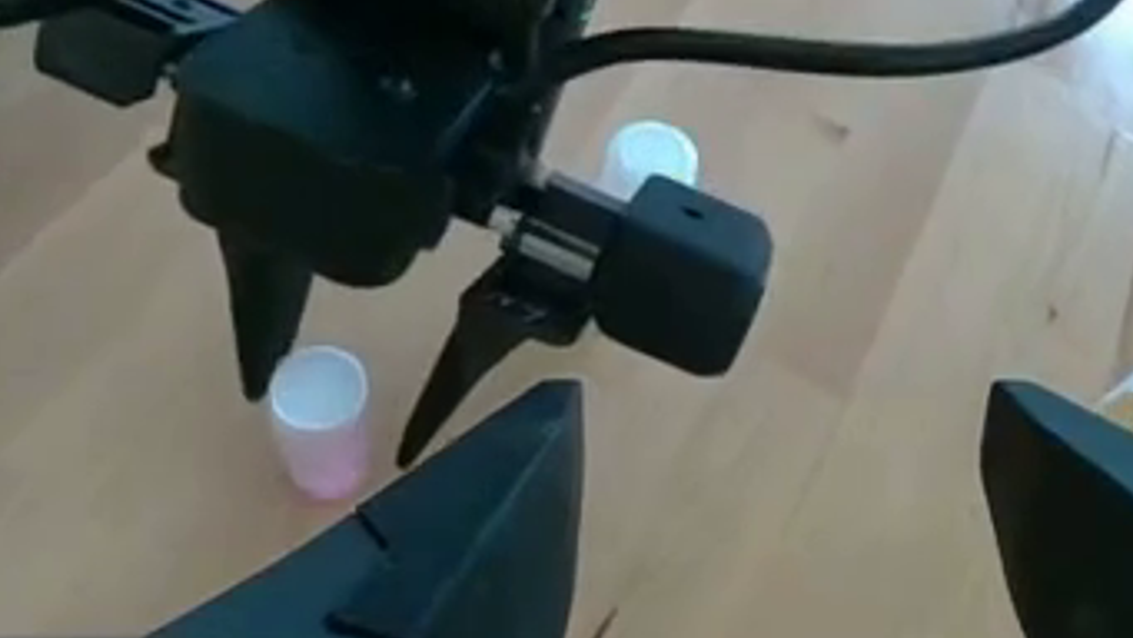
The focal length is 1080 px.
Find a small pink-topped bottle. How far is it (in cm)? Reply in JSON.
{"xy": [317, 420], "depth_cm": 30.1}
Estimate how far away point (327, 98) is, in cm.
19.9
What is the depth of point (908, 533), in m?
0.39
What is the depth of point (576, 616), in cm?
34.5
